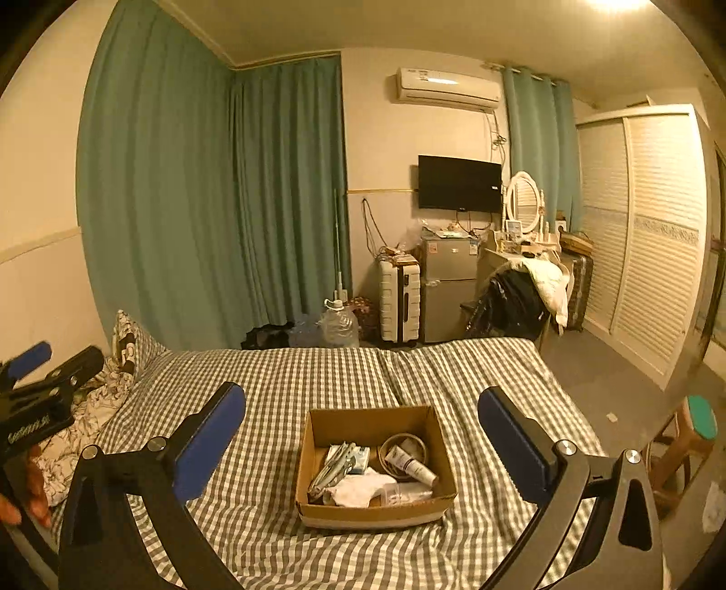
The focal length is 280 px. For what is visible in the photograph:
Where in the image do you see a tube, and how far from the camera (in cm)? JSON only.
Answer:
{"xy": [415, 465], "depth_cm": 38.4}

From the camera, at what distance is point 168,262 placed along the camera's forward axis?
1.162 m

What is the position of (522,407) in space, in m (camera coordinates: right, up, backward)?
(0.348, -0.225, -0.510)

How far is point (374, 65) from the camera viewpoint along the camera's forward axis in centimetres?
167.8

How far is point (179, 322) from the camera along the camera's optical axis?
1255mm

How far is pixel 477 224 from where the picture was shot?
2.127 m

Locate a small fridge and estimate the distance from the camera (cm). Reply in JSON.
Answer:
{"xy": [447, 290], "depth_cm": 193.5}

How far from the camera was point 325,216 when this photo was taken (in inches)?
85.04

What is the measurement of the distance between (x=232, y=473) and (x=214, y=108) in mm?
2216

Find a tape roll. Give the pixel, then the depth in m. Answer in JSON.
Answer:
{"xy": [398, 440], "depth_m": 0.458}

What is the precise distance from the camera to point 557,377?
4.967 ft

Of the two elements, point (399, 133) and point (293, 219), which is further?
point (293, 219)

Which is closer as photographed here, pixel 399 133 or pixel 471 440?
pixel 471 440

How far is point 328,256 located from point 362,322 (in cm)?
62.5

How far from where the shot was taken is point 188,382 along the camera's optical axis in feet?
2.113

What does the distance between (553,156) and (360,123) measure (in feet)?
5.693

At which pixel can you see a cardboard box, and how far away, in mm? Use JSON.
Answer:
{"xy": [372, 422], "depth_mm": 454}

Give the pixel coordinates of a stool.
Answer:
(694,430)

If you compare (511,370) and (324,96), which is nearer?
(511,370)

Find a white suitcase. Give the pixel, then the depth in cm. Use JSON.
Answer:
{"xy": [399, 299], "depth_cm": 191.5}

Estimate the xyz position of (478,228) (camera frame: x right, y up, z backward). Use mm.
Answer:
(973, 626, -2140)

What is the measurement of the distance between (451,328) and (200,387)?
5.843 feet

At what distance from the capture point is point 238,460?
1.457ft
